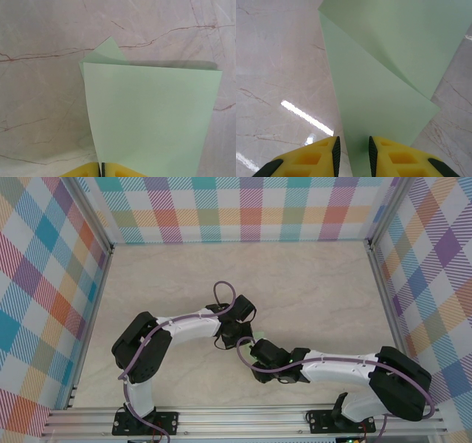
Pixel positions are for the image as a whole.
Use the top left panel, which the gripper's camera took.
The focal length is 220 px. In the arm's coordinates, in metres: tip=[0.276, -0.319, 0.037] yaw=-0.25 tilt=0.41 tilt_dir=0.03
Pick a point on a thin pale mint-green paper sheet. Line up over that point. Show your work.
Thin pale mint-green paper sheet: at (151, 118)
Spot straight below the gripper: (87, 151)
Offset right in the picture ≈ 0.033 m
Offset up in the picture ≈ 0.013 m
Picture right, in the arm's axes = (cos(yaw), sin(yaw)) = (cos(-0.25), sin(-0.25)) = (0.969, -0.247)
Picture up, in the arm's axes = (-sin(yaw), cos(yaw)) = (0.247, 0.969)
Move = offset right · picture right + offset up · picture up = 0.033 · (0.969, -0.247) + 0.013 · (0.247, 0.969) = (0.035, 0.004) m
Goal = tip + move = (0.276, -0.319) + (0.035, 0.004) = (0.311, -0.315) m
Distance to move = √(0.035² + 0.004²) = 0.035 m
Already lined up (within 0.02 m)? 0.035 ≥ 0.02, so no
